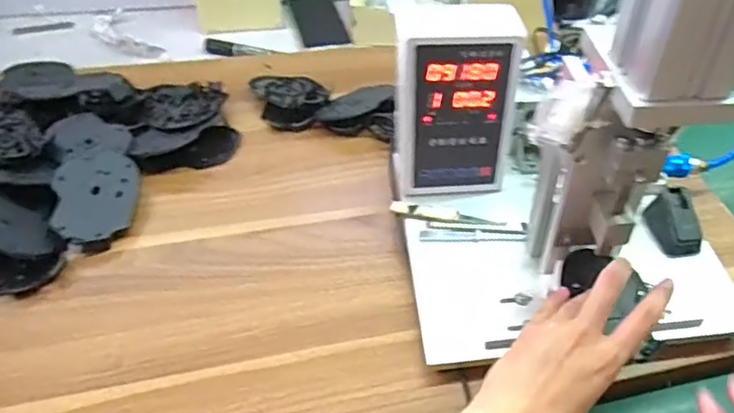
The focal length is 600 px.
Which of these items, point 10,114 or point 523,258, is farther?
point 10,114

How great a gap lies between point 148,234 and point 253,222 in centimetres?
10.3

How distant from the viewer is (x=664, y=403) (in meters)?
0.49

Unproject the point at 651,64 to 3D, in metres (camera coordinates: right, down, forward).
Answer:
(0.161, -0.081, 0.329)

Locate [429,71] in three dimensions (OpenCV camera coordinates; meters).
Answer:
(0.057, -0.119, 0.545)

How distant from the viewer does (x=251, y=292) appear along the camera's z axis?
0.58 metres

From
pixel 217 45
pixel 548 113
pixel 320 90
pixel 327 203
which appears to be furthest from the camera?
pixel 217 45

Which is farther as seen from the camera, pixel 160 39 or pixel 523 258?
pixel 160 39

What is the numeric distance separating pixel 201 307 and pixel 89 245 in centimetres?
13.7

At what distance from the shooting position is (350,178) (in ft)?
2.38

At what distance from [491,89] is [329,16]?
0.54 m

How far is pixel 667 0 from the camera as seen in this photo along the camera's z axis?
12.11 inches

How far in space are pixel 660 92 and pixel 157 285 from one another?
470mm

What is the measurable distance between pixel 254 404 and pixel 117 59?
629mm

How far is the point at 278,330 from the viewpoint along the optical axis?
1.796 feet

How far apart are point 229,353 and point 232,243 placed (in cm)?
12.7

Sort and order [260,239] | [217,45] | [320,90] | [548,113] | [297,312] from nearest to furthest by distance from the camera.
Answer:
[548,113] < [297,312] < [260,239] < [320,90] < [217,45]

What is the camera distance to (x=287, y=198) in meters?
0.71

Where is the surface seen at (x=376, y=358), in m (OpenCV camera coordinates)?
(0.009, 0.134, 0.525)

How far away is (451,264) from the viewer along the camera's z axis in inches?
22.12

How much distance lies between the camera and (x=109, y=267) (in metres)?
0.62

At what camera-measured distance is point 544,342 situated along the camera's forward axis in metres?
0.39

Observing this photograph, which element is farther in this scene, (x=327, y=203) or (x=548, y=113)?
(x=327, y=203)
